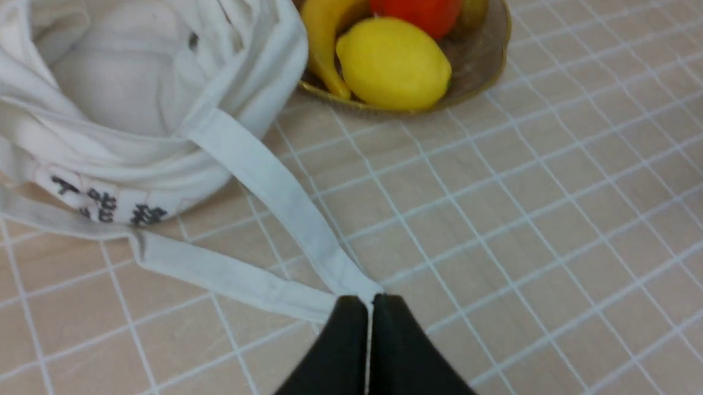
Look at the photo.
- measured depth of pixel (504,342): 36.4 cm
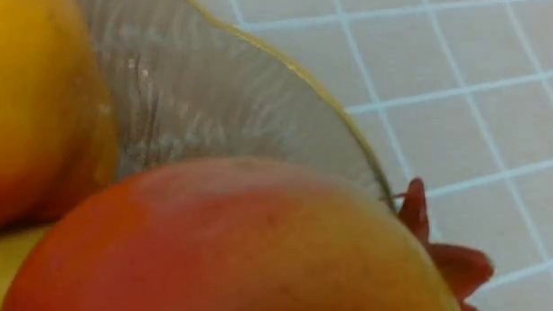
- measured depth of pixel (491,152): 34.7 cm
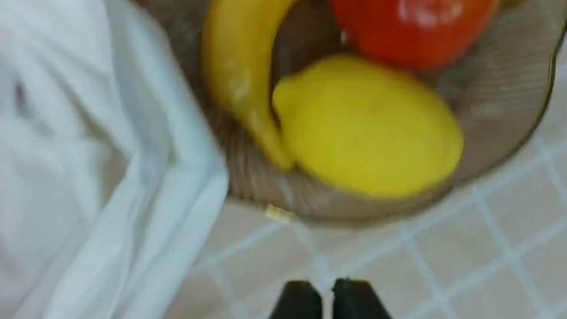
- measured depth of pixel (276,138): 32.5 cm
